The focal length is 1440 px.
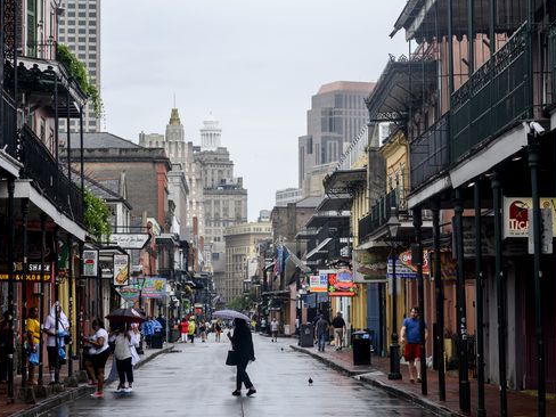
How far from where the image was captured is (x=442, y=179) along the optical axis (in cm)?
2406

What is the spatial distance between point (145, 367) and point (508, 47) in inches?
1045

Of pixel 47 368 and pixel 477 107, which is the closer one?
pixel 477 107

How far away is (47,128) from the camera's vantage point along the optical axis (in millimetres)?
45139

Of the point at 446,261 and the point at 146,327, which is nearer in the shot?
the point at 446,261

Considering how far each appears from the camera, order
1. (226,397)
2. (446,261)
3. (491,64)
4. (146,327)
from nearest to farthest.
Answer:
(491,64)
(226,397)
(446,261)
(146,327)

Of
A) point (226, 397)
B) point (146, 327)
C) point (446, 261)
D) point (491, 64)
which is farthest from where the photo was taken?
point (146, 327)

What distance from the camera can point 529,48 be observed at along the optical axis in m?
18.0

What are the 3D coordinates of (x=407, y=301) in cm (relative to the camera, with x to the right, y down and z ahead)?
(439, 315, 4917)

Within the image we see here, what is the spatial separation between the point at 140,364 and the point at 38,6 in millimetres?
12439

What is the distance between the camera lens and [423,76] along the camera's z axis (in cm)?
3600

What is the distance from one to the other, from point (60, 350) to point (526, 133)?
19.1 metres

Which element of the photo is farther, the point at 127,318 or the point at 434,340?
the point at 434,340

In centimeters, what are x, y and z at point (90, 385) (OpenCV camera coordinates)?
(-411, 388, 3158)

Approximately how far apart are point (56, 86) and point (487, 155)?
11.9 metres

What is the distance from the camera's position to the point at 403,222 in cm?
3868

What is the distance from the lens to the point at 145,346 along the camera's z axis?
228 feet

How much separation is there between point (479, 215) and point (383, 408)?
4841 mm

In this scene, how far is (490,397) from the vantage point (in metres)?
26.4

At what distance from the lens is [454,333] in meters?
37.8

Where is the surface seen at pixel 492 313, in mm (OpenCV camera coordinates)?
(4769, 2340, 32202)

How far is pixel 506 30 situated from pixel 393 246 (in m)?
10.5

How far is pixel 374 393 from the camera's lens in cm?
2943
